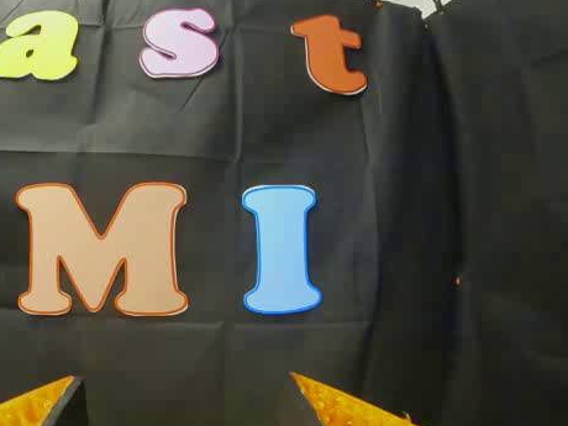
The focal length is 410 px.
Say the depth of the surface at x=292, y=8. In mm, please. Around 866 millimetres
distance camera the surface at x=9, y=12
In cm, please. Around 67.0 centimetres
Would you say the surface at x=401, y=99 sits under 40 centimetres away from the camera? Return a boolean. False
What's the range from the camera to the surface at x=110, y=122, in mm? Around 669 millimetres
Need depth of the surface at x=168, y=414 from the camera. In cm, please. Around 60.3 centimetres
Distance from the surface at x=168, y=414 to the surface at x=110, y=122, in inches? Around 24.0 inches
